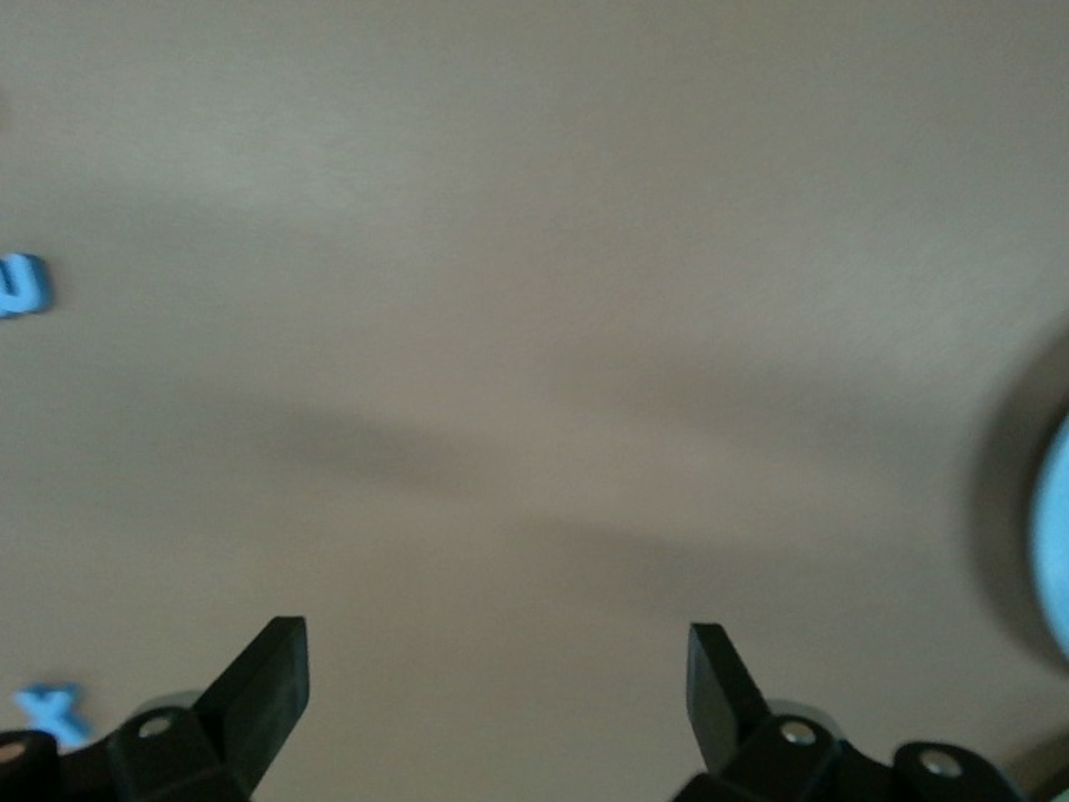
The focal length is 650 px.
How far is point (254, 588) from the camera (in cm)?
30.7
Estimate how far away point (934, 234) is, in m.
0.26
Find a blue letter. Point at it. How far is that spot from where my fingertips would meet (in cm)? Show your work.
Where the fingertips would meet: pixel (499, 652), depth ~ 16.4 cm
Blue letter: pixel (19, 283), depth ~ 27.7 cm
Forward = object depth - fingertip depth = 27.7 - 16.4 = 11.3 cm
Right of the fingertips ~ -21.4 cm
Down from the fingertips ~ -11.6 cm
Distance = sqrt(forward**2 + right**2 + down**2) = sqrt(11.3**2 + (-21.4)**2 + (-11.6)**2) = 26.8 cm
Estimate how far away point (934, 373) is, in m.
0.27
